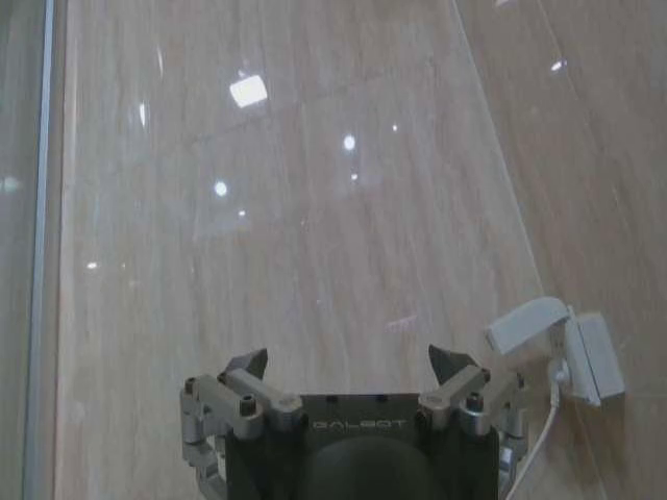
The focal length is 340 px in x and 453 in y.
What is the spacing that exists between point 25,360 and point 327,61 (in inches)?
32.99

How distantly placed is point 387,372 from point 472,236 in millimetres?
266

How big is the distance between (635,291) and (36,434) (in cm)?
106.4

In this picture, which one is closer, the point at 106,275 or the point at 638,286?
the point at 638,286

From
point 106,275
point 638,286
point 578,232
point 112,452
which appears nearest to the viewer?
point 638,286

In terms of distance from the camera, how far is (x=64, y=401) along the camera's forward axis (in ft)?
2.399

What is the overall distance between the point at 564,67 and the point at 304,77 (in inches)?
21.52

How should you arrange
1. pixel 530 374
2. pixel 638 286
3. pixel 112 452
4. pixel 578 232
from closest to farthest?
pixel 638 286
pixel 578 232
pixel 530 374
pixel 112 452

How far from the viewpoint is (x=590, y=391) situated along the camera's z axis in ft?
1.453

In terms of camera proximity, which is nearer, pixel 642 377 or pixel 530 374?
pixel 642 377

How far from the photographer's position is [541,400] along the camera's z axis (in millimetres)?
566

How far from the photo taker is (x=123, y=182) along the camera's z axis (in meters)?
0.828

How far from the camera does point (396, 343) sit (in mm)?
651

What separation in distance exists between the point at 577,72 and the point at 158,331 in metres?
0.828

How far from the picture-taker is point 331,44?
32.62 inches

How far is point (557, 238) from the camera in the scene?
56.4 centimetres

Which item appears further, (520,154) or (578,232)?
(520,154)

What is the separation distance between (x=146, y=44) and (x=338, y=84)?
0.538 m

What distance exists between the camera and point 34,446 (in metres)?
0.687

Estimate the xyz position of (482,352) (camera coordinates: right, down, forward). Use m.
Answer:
(0.260, 0.129, 0.617)

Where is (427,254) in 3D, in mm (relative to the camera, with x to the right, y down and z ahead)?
(178, -6, 684)

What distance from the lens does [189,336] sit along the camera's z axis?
72.0cm

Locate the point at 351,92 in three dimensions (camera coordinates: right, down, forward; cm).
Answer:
(2.9, -29.5, 79.7)
